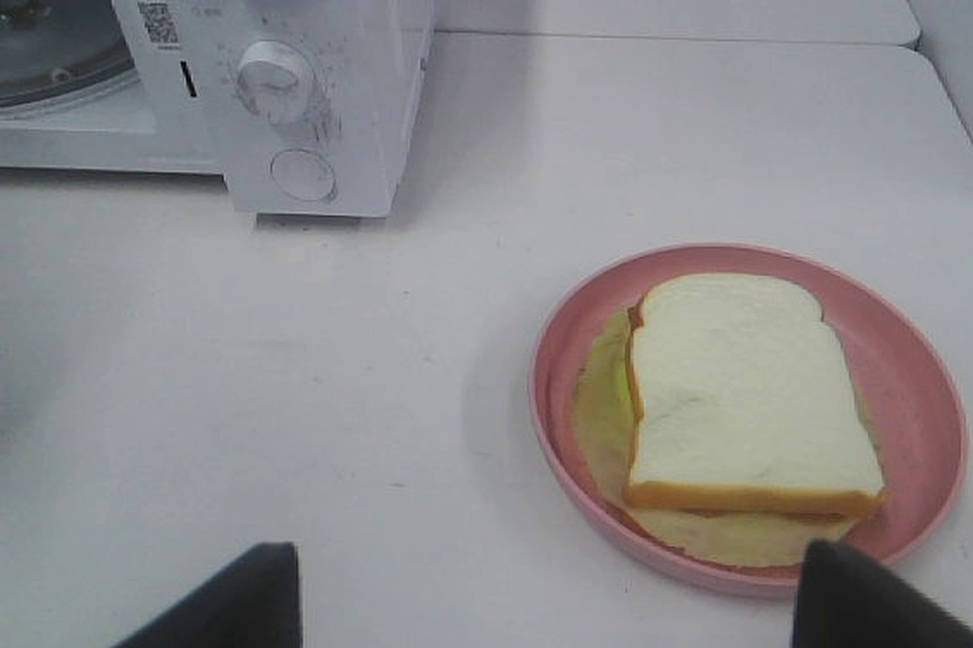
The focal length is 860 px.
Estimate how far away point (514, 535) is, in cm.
40.4
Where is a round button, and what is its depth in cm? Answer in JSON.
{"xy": [303, 176], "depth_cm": 49.5}
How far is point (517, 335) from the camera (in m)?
0.485
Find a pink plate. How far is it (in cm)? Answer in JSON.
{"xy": [904, 383], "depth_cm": 45.2}
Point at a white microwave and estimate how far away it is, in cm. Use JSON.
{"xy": [278, 95], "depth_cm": 43.6}
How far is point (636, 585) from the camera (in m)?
0.390
